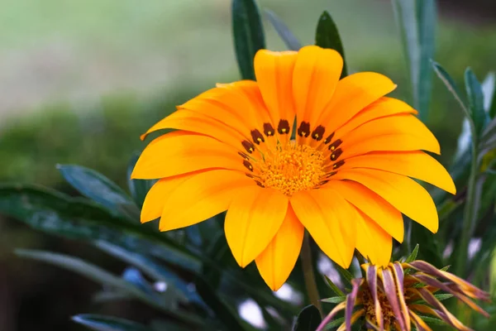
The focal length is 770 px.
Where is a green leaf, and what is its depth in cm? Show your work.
Position in the image: (95, 186)
Endpoints: (57, 165), (133, 203)
Span in the image = sqrt((133 - 57)^2 + (203 - 165)^2) = 85 px
Actual span ≈ 2.6 cm
Depth = focal length * actual span / span in the image = 770 * 2.6 / 85 = 23.6 cm
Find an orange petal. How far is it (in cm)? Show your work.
Position in the image: (184, 156)
Endpoints: (136, 162), (236, 152)
Span in the image = sqrt((236 - 136)^2 + (162 - 152)^2) = 100 px
Actual span ≈ 2.5 cm
Depth = focal length * actual span / span in the image = 770 * 2.5 / 100 = 19.2 cm
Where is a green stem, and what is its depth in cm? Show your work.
Position in the image: (469, 211)
Endpoints: (462, 275), (474, 130)
Span in the image = sqrt((474 - 462)^2 + (275 - 130)^2) = 145 px
Actual span ≈ 4.3 cm
Depth = focal length * actual span / span in the image = 770 * 4.3 / 145 = 22.8 cm
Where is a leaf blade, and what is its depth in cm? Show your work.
Position in the image: (330, 37)
Endpoints: (321, 15), (346, 75)
Span in the image = sqrt((346 - 321)^2 + (75 - 15)^2) = 65 px
Actual span ≈ 1.9 cm
Depth = focal length * actual span / span in the image = 770 * 1.9 / 65 = 22.5 cm
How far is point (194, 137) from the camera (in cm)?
19.5
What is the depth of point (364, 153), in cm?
19.7
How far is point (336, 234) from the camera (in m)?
0.175
